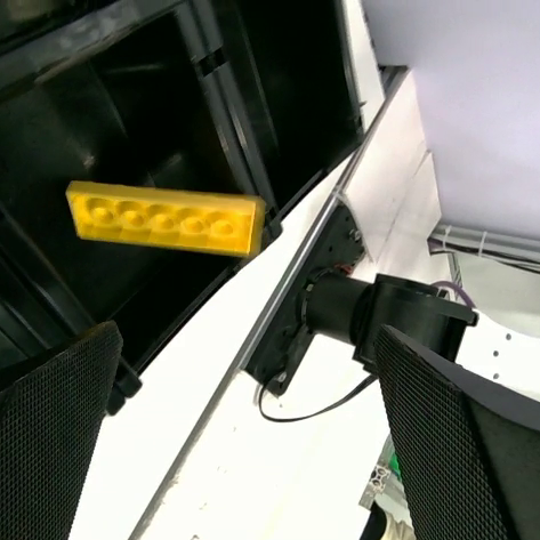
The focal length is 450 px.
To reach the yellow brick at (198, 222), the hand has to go left.
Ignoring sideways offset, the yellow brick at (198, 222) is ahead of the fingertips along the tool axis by 7 cm.
